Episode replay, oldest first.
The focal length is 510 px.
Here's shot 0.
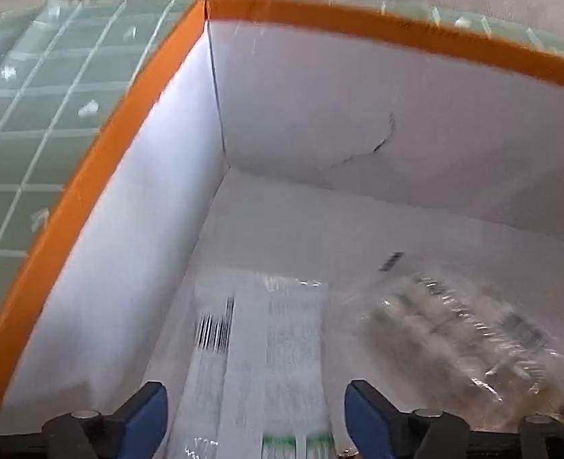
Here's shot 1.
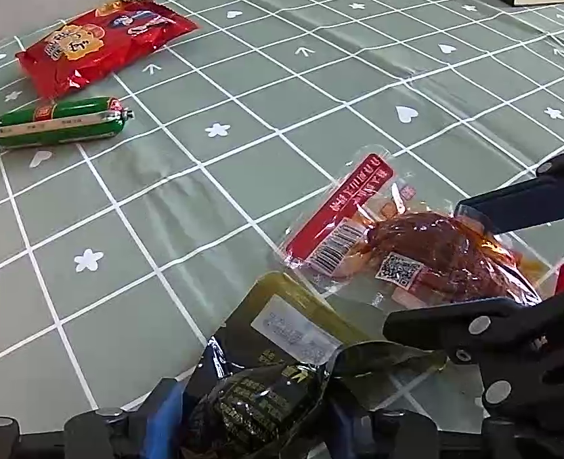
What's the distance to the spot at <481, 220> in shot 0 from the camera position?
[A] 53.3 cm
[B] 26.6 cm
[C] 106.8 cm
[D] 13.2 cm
[B] 26.6 cm
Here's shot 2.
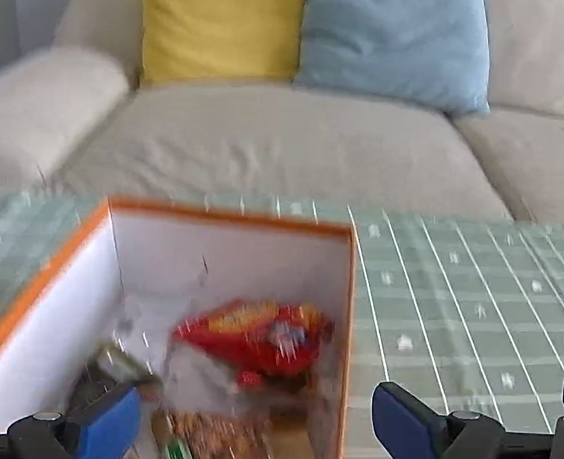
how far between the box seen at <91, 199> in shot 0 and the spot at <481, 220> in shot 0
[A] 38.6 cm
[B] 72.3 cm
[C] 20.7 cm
[C] 20.7 cm
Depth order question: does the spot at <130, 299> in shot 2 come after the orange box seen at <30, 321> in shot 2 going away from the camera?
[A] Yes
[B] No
[A] Yes
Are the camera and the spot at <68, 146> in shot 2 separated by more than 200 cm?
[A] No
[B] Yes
[A] No
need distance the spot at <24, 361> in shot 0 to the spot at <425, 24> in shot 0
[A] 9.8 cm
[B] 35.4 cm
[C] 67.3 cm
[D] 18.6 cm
[D] 18.6 cm
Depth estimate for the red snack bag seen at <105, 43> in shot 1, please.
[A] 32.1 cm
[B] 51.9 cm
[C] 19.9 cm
[A] 32.1 cm
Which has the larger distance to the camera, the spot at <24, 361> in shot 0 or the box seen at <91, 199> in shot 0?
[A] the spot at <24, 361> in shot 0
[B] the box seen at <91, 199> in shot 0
[B] the box seen at <91, 199> in shot 0
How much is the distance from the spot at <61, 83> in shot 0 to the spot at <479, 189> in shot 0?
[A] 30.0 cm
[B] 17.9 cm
[A] 30.0 cm
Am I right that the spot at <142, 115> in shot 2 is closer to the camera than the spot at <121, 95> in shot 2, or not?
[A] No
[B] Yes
[B] Yes
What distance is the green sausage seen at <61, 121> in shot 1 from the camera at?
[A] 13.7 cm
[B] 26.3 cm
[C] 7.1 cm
[B] 26.3 cm
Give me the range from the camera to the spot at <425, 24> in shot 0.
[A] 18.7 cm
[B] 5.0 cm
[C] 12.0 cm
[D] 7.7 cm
[A] 18.7 cm
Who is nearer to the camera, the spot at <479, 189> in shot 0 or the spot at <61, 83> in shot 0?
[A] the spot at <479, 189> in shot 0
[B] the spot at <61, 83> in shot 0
[A] the spot at <479, 189> in shot 0
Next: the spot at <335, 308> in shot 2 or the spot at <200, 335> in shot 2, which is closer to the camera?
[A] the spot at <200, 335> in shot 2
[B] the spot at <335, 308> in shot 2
[A] the spot at <200, 335> in shot 2
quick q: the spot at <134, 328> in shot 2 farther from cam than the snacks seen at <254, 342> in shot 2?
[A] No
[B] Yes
[B] Yes
